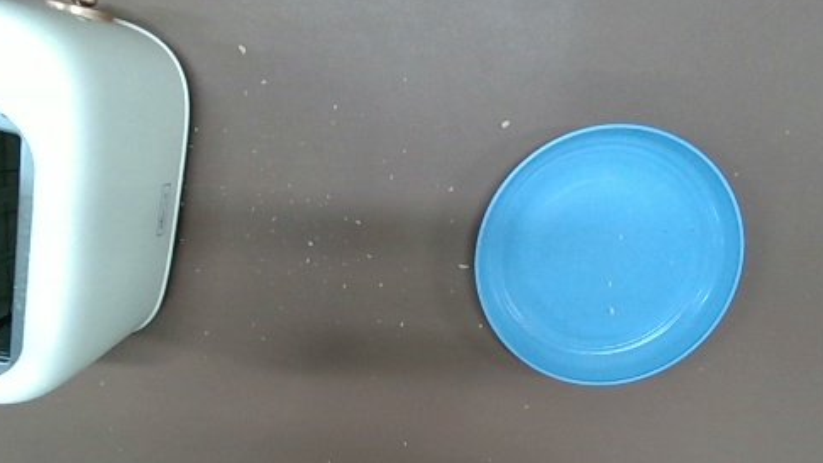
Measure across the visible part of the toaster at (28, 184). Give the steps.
Actual size ≈ 21.3 cm
Opposite edges: (28, 4), (28, 399)
Apparent size = 399 - 4 = 395 px
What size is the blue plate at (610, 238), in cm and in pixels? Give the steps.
Actual size ≈ 19.8 cm
Opposite edges: (476, 255), (742, 255)
Apparent size = 742 - 476 = 266 px
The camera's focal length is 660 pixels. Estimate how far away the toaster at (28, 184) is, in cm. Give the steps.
Distance = focal length · actual size / apparent size = 660 · 21.3 / 395 = 35.6 cm
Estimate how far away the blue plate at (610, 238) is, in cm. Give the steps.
Distance = focal length · actual size / apparent size = 660 · 19.8 / 266 = 49.1 cm
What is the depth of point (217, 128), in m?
0.48
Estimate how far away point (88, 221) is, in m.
0.36
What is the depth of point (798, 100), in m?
0.47
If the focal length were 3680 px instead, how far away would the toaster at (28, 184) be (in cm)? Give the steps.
Distance = focal length · actual size / apparent size = 3680 · 21.3 / 395 = 198.4 cm
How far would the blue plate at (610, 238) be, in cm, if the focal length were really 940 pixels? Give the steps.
Distance = focal length · actual size / apparent size = 940 · 19.8 / 266 = 70.0 cm
